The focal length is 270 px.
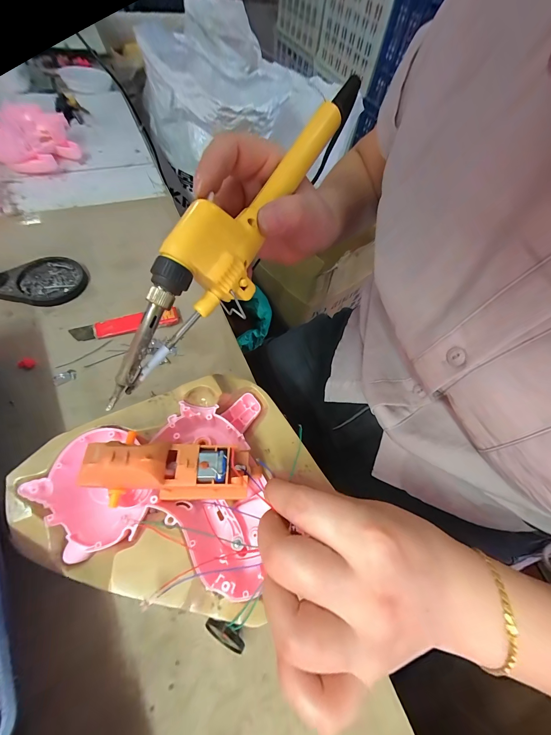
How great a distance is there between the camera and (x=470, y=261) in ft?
0.539

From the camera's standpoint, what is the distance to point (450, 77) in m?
0.177

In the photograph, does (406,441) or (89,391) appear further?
(89,391)

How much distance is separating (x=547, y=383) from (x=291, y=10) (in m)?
2.463

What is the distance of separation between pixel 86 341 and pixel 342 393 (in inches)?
10.78

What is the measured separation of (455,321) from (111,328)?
30.5 cm

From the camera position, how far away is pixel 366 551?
117 millimetres

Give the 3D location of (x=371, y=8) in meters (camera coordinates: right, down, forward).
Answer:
(0.443, -1.647, 1.258)

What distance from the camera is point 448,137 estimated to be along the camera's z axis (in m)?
0.181

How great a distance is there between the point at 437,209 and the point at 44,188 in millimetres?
525

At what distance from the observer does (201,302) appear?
15.3cm

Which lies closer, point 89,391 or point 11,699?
point 11,699

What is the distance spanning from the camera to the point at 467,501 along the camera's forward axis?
239 mm

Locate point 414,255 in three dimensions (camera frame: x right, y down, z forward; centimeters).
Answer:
(10.0, -8.0, 19.6)

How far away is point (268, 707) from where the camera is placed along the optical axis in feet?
0.559

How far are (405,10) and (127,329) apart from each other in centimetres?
190.0

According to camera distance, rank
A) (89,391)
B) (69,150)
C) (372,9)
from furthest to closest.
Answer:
(372,9)
(69,150)
(89,391)

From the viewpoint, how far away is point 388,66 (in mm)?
1345

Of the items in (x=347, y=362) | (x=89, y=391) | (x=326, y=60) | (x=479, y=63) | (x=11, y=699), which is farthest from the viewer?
(x=326, y=60)

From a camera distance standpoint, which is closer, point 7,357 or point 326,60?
point 7,357

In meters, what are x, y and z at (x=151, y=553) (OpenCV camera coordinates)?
(-0.074, 0.111, 0.163)

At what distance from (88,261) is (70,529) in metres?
0.306

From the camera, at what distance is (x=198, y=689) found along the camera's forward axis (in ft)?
0.564
